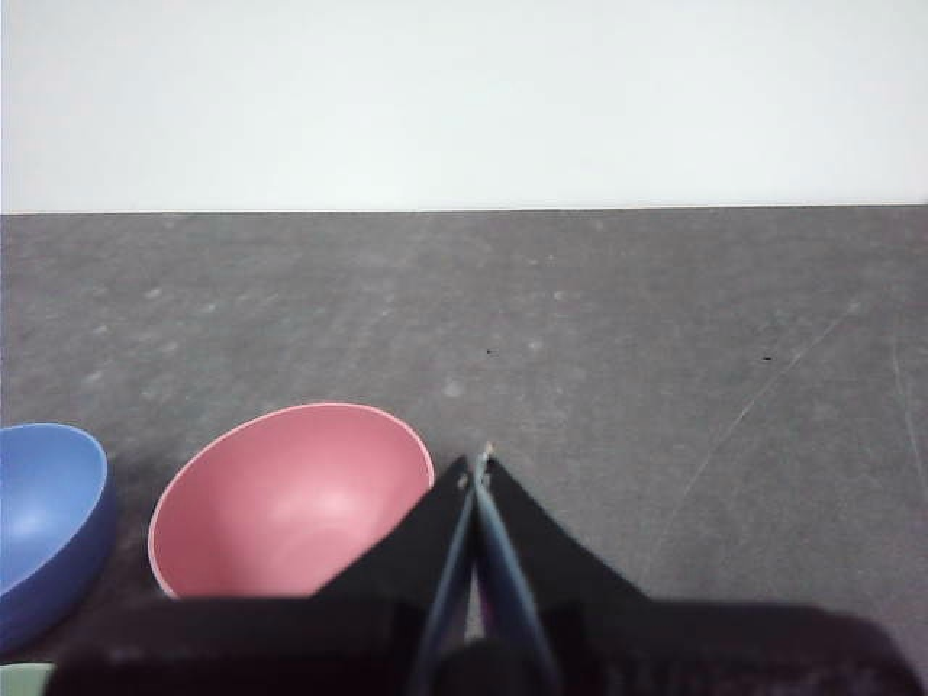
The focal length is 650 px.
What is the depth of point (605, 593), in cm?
8.1
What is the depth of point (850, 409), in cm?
47.6
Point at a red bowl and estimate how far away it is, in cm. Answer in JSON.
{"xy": [268, 514], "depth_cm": 41.0}
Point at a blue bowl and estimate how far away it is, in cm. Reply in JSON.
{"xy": [60, 500], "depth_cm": 42.5}
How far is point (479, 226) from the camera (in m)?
0.77
